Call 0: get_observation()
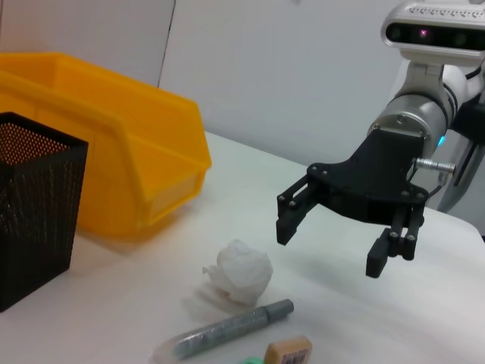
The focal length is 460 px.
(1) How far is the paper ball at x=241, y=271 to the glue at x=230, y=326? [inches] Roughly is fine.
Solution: Approx. 2 inches
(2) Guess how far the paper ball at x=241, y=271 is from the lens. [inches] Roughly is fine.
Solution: Approx. 15 inches
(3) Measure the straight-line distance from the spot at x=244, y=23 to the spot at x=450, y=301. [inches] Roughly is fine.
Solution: Approx. 22 inches
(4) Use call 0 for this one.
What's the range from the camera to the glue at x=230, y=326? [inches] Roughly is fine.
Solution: Approx. 14 inches
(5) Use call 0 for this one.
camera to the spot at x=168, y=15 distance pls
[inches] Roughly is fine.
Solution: Approx. 32 inches
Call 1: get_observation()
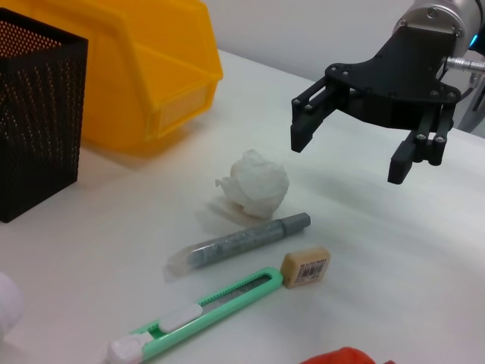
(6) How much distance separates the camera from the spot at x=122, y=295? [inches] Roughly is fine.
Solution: Approx. 11 inches
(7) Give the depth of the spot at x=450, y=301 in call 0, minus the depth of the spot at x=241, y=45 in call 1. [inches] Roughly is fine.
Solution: -13 inches
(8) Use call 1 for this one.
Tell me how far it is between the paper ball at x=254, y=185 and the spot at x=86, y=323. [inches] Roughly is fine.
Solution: Approx. 6 inches
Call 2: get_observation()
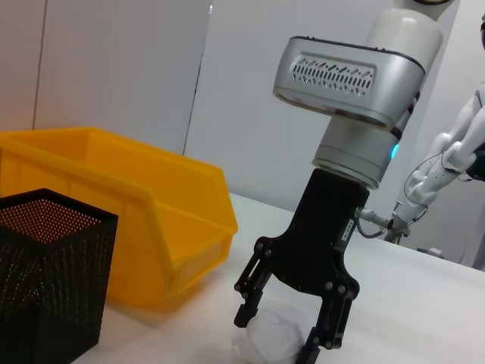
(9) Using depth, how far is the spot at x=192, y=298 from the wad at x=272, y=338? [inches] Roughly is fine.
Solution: Approx. 5 inches
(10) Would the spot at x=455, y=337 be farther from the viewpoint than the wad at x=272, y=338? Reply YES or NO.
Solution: YES
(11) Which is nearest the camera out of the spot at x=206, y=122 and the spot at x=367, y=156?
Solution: The spot at x=367, y=156
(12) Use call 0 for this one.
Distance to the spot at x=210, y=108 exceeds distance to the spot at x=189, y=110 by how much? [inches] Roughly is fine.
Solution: Approx. 14 inches
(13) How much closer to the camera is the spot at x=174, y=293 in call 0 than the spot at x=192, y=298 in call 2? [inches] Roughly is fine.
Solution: 3 inches
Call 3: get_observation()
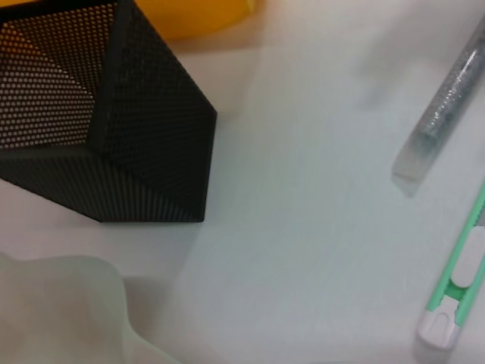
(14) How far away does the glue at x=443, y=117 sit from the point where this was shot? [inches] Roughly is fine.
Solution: Approx. 9 inches
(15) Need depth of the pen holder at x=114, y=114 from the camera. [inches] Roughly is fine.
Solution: Approx. 7 inches
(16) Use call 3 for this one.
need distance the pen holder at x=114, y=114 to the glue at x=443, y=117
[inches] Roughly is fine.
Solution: Approx. 6 inches
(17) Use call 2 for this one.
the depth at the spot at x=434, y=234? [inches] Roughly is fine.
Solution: Approx. 97 inches
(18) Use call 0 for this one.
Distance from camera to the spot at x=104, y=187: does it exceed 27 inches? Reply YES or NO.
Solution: NO
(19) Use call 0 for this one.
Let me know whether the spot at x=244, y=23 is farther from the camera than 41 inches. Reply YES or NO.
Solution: NO
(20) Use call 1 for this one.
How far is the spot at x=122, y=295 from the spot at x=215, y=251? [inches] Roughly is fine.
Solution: Approx. 3 inches
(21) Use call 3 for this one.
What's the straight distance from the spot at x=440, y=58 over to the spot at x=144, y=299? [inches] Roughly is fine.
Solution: Approx. 8 inches
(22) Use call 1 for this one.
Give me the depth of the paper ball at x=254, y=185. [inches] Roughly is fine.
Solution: Approx. 14 inches
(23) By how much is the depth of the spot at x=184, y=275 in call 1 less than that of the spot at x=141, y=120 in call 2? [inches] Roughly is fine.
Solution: 16 inches
